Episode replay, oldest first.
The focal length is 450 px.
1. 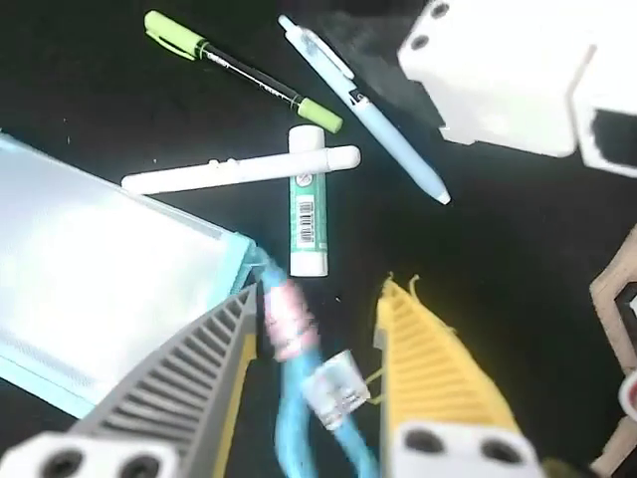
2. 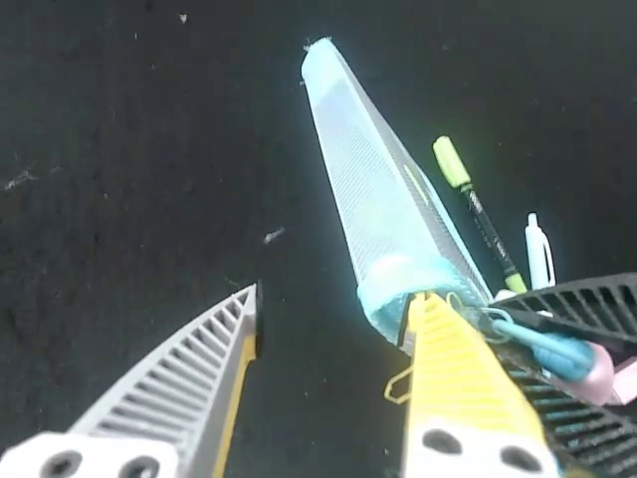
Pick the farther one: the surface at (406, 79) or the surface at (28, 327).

the surface at (406, 79)

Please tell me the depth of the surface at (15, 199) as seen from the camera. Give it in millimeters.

roughly 394 millimetres

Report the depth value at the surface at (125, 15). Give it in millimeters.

roughly 510 millimetres

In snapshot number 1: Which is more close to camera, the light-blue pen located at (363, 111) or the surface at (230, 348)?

the surface at (230, 348)

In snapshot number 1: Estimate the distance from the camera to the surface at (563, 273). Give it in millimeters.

roughly 249 millimetres

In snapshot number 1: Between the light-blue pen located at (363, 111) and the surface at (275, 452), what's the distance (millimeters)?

roughly 215 millimetres

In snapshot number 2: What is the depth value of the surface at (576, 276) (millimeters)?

roughly 343 millimetres

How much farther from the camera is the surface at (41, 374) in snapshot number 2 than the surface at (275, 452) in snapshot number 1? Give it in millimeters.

58 millimetres

